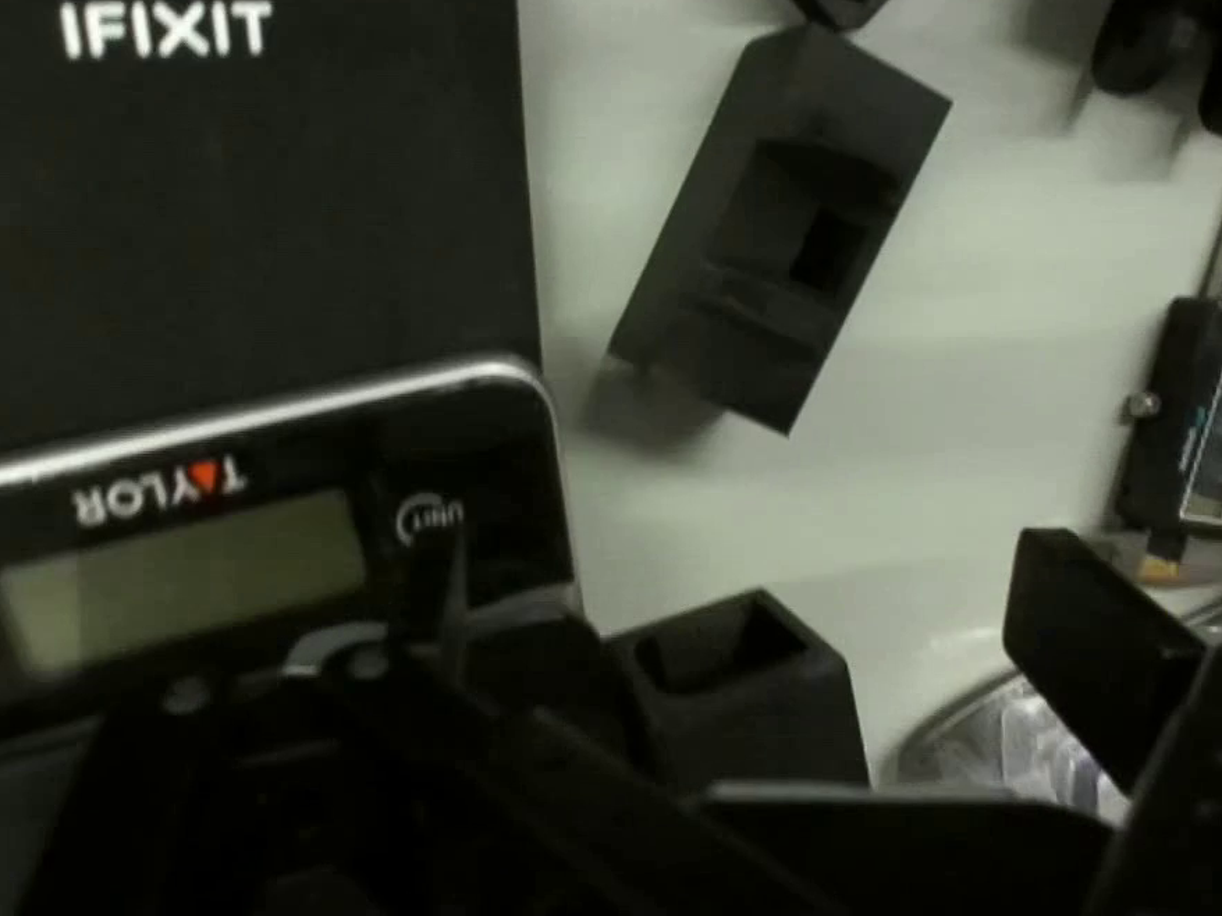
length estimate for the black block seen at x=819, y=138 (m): 0.074
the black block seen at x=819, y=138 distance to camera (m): 0.200
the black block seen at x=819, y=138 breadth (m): 0.043
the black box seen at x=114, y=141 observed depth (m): 0.173
